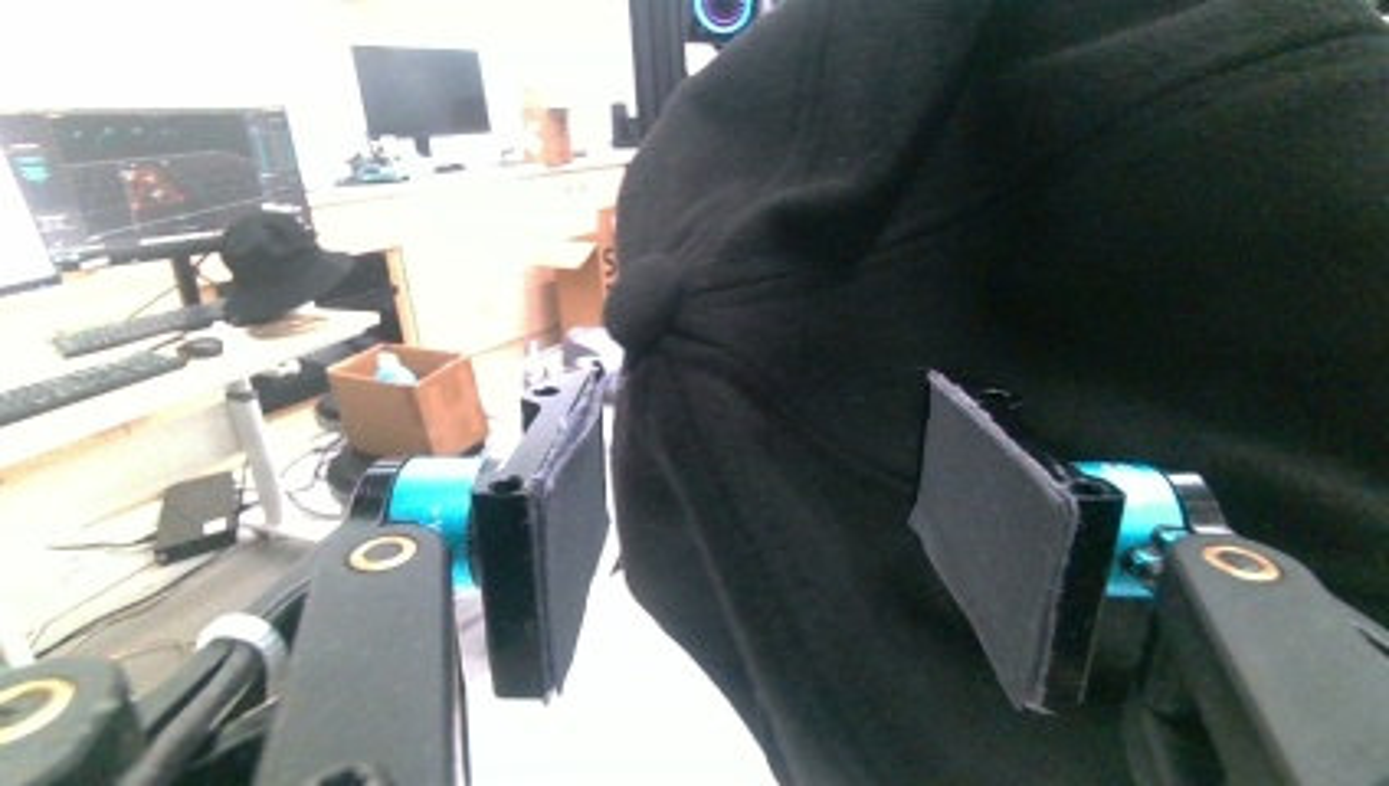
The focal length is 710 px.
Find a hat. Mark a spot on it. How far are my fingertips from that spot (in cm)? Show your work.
Where the fingertips would meet: at (759, 432), depth ≈ 11.2 cm
Hat: at (286, 270), depth ≈ 143.1 cm
Forward = object depth - fingertip depth = 143.1 - 11.2 = 131.9 cm
Right of the fingertips ≈ -83.2 cm
Down from the fingertips ≈ -25.0 cm
Straight-line distance = sqrt(forward^2 + right^2 + down^2) = sqrt(131.9^2 + (-83.2)^2 + (-25.0)^2) = 157.9 cm
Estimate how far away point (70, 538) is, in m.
1.97
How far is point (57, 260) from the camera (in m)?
1.36
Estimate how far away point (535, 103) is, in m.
3.17
